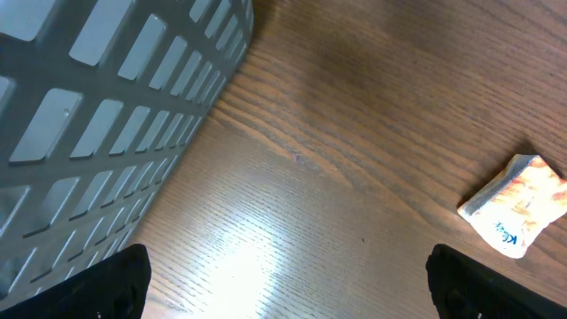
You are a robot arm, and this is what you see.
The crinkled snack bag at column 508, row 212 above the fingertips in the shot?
Yes.

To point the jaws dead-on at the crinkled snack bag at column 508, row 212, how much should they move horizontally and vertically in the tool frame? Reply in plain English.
You'd move 182 millimeters right and 68 millimeters down.

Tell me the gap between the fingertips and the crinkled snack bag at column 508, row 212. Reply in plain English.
Distance is 227 millimeters.

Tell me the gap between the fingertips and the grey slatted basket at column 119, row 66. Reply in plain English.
Distance is 100 millimeters.

